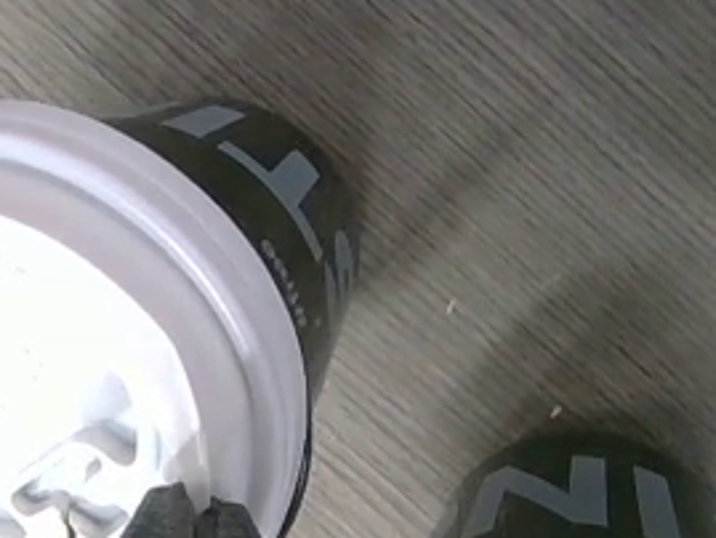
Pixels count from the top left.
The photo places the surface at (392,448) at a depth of 10.3 inches.
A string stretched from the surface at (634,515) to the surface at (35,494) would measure 4.3 inches.
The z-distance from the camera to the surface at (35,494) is 6.1 inches.
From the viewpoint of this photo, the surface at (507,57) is 8.8 inches away.
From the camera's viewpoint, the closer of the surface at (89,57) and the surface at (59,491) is the surface at (59,491).
